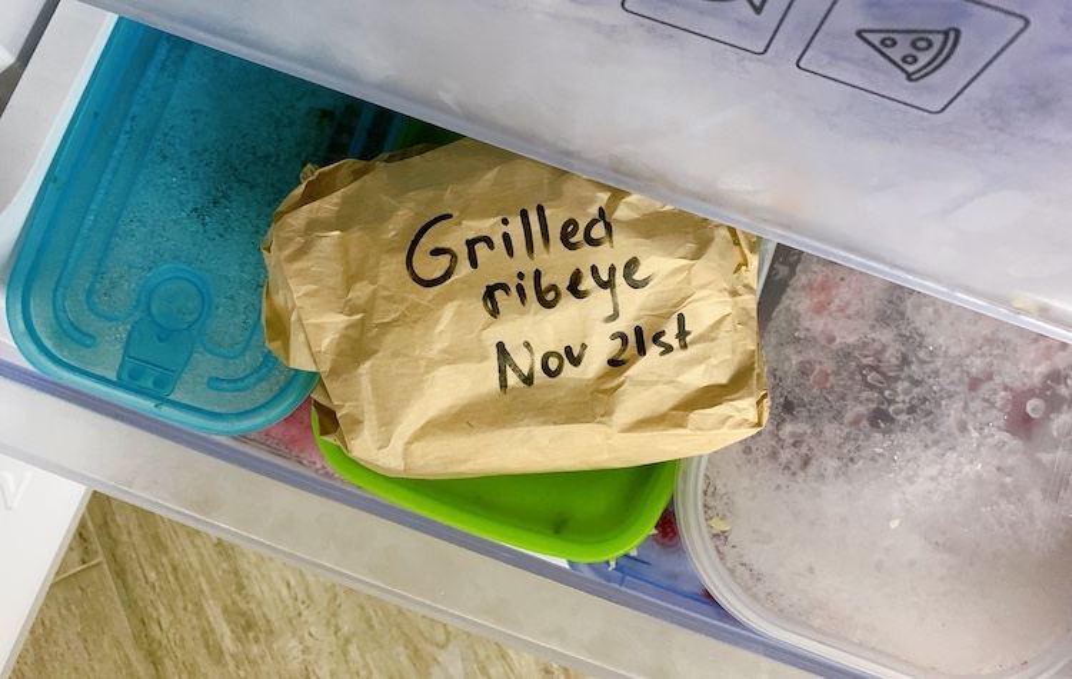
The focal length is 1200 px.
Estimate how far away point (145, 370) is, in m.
0.55
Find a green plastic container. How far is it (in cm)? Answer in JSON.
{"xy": [530, 503], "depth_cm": 56.5}
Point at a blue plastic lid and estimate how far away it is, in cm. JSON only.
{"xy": [176, 229], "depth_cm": 55.7}
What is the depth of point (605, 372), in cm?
48.0
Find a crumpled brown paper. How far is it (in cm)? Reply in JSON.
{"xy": [512, 316], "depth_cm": 47.3}
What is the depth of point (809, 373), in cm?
57.0
